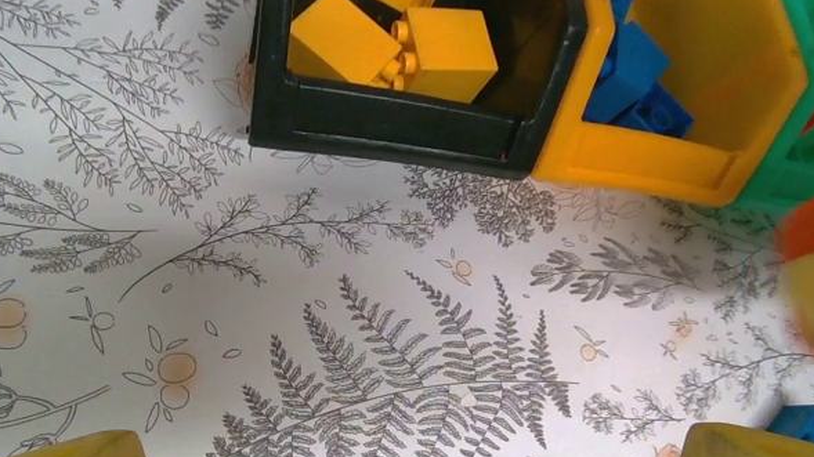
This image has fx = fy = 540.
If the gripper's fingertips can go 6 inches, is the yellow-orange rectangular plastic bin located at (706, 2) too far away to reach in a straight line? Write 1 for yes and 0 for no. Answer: 1
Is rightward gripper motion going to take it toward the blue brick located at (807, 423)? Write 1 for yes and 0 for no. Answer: 1
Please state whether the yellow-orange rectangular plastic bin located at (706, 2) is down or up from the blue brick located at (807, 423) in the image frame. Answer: up
